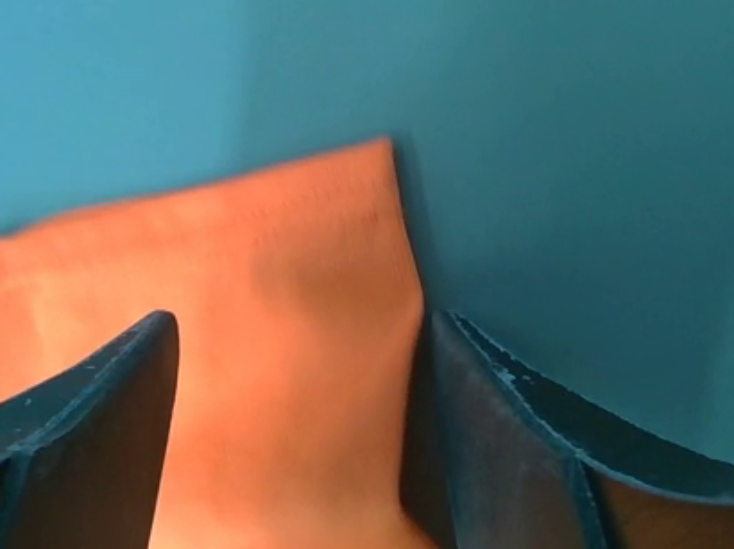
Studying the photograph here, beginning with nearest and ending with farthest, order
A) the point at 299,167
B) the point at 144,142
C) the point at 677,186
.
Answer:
the point at 677,186 → the point at 299,167 → the point at 144,142

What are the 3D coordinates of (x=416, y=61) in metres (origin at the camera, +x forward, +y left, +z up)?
(0.147, -0.010, 0.045)

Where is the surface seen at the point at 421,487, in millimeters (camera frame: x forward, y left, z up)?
(161, -12, -47)

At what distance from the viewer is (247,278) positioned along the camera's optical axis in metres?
0.168

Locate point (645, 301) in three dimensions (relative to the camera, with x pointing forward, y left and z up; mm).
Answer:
(135, -52, -5)

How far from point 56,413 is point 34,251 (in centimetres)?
12.5

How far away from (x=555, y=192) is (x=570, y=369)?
35mm

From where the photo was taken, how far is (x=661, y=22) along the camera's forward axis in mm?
127

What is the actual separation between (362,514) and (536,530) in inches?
3.42

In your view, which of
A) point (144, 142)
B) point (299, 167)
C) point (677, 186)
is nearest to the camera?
point (677, 186)

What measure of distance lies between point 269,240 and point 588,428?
9.4 cm

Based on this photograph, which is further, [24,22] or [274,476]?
[24,22]

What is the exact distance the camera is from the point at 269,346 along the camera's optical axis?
0.549 ft

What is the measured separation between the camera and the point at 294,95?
160 millimetres

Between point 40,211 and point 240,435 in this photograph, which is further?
point 40,211

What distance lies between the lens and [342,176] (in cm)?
15.6

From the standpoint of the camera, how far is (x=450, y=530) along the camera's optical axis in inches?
6.27

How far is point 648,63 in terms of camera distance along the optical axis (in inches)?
5.08

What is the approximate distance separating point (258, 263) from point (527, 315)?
6.3 cm

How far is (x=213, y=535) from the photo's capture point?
183 mm

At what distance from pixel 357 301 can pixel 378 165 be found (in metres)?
0.031

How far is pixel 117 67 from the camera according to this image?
181 millimetres

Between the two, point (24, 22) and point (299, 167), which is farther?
point (24, 22)
